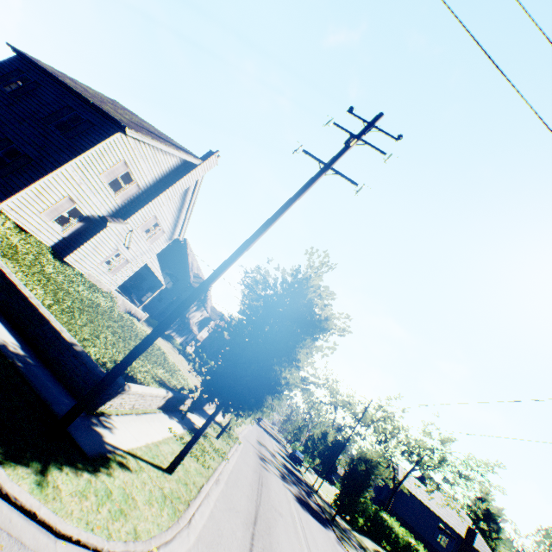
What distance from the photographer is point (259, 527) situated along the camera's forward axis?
9.25 metres

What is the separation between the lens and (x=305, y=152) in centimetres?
850

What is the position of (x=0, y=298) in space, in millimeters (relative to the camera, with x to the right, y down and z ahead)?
(-7898, 655, 7910)

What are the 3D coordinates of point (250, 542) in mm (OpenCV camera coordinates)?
(-718, 7537, 7793)

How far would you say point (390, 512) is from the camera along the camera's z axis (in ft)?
128

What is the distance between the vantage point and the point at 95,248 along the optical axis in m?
17.1

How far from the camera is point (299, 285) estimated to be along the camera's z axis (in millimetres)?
9297

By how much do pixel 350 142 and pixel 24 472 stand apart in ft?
32.4

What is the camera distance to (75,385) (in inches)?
277

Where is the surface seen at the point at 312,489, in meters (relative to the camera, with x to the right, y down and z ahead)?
(3.98, 23.17, 29.95)

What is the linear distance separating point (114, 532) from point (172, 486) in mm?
2881

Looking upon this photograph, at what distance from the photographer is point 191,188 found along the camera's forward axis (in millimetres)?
21609

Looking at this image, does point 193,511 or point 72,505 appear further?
point 193,511

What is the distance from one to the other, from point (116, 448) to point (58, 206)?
1342 cm

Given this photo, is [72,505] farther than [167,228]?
No

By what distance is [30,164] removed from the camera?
1341cm

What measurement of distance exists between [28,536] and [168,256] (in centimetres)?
3889

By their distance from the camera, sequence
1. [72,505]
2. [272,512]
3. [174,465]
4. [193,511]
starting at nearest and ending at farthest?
[72,505] < [193,511] < [174,465] < [272,512]

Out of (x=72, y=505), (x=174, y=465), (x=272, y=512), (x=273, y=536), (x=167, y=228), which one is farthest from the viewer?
(x=167, y=228)

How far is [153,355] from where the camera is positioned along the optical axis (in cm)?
2091

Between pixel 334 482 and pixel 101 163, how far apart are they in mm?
64456

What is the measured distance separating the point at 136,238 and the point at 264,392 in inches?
672

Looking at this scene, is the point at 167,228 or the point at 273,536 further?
the point at 167,228
